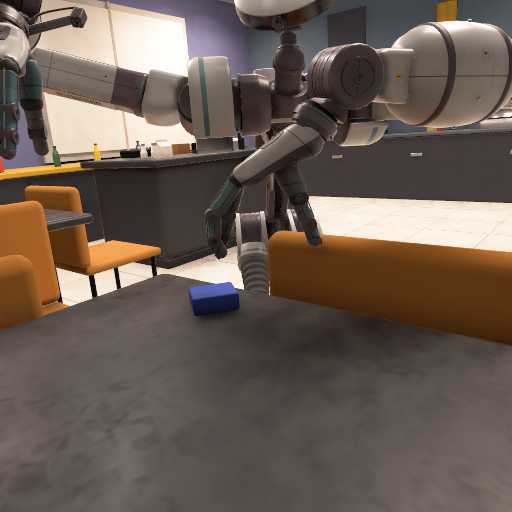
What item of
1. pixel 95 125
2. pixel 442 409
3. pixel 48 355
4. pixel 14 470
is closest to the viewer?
pixel 14 470

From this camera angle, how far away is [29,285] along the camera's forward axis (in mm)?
726

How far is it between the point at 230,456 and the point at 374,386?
16.6cm

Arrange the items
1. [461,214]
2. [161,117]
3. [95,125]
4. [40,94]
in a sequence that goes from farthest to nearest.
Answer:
[95,125] > [461,214] > [161,117] > [40,94]

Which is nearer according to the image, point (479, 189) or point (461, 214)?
point (461, 214)

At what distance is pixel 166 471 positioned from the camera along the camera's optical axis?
35.0 cm

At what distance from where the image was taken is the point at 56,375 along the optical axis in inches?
20.13

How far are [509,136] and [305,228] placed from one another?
564.4 cm

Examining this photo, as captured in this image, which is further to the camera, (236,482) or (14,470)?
(14,470)

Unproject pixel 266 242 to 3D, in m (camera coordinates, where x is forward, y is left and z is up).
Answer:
(1.406, -0.033, 0.043)

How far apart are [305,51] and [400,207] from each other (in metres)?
3.919

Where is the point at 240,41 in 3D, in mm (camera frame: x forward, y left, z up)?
(8498, 298, 4118)

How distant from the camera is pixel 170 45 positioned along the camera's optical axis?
23.242 feet

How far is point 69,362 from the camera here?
540mm

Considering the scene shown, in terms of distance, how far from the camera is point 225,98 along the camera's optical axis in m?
0.998

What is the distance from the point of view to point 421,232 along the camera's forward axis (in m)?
4.292

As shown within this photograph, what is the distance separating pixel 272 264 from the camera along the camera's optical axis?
76.3 cm

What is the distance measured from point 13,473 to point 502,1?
7.555m

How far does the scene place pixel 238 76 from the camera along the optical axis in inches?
41.84

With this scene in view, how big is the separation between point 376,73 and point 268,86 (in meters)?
0.533

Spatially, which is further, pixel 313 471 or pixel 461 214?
pixel 461 214

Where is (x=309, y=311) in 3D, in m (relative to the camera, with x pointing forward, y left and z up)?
(0.643, -0.078, -0.081)

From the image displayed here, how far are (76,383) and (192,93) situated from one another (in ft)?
2.349
